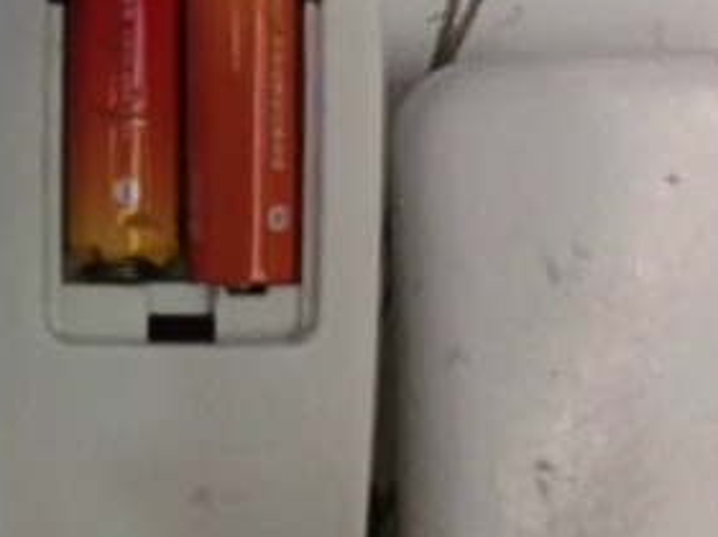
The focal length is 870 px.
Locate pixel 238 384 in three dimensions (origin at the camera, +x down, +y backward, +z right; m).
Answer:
(0.010, -0.075, -0.010)

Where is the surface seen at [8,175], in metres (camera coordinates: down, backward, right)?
(-0.008, -0.069, -0.029)

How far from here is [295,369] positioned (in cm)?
7.6

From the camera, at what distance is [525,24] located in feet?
0.319

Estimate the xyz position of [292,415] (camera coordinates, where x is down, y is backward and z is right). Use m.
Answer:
(0.013, -0.076, -0.006)

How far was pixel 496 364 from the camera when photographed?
82 mm

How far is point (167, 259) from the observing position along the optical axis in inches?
2.93

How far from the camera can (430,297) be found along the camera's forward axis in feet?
0.273

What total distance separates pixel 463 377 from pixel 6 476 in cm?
4.3

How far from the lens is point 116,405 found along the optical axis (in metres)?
0.073

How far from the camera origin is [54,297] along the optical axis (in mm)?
71

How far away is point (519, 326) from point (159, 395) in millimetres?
34

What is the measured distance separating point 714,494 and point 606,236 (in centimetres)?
3.1

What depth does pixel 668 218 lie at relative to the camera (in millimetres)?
83

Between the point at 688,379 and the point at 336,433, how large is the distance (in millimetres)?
37

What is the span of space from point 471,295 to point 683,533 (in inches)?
1.42

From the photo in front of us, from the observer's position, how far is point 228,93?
0.072m
